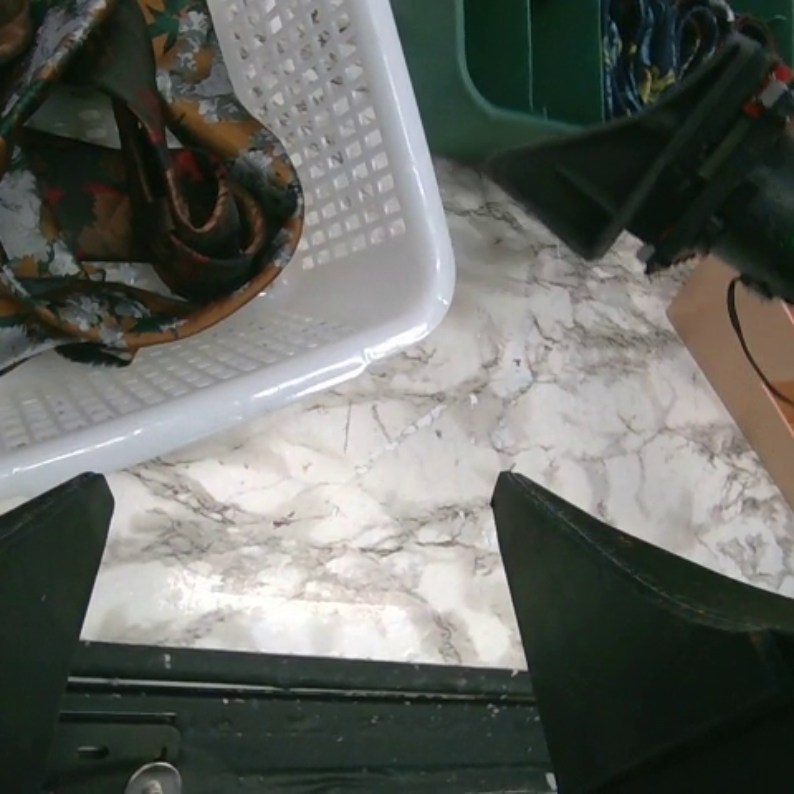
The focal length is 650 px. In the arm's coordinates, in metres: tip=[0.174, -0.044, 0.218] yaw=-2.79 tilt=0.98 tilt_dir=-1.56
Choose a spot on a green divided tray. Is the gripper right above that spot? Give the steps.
Green divided tray: pixel (503, 70)
Spot straight below the gripper: (138, 450)
Gap right in the picture ≈ 0.211 m
Gap up in the picture ≈ 0.235 m
Picture right, in the arm's axes = (cos(yaw), sin(yaw)) = (cos(-2.79), sin(-2.79)) = (-0.939, -0.344)
Picture up, in the arm's axes = (-sin(yaw), cos(yaw)) = (0.344, -0.939)
Move = gap right · picture right + gap up · picture up = 0.211 · (-0.939, -0.344) + 0.235 · (0.344, -0.939) = (-0.117, -0.293) m
Goal = tip + move = (0.174, -0.044) + (-0.117, -0.293) = (0.057, -0.337) m
Distance to move = √((-0.117)² + (-0.293)²) = 0.315 m
Lined up (within 0.02 m)? 0.315 ≥ 0.02, so no
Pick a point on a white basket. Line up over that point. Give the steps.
White basket: pixel (19, 445)
Spot straight below the gripper: (138, 450)
Gap right in the picture ≈ -0.058 m
Gap up in the picture ≈ 0.006 m
Picture right, in the arm's axes = (cos(yaw), sin(yaw)) = (cos(-2.79), sin(-2.79)) = (-0.939, -0.344)
Picture up, in the arm's axes = (-sin(yaw), cos(yaw)) = (0.344, -0.939)
Move = gap right · picture right + gap up · picture up = -0.058 · (-0.939, -0.344) + 0.006 · (0.344, -0.939) = (0.057, 0.014) m
Goal = tip + move = (0.174, -0.044) + (0.057, 0.014) = (0.231, -0.030) m
Distance to move = √(0.057² + 0.014²) = 0.059 m
Lined up before the move (within 0.02 m)? 0.059 ≥ 0.02, so no
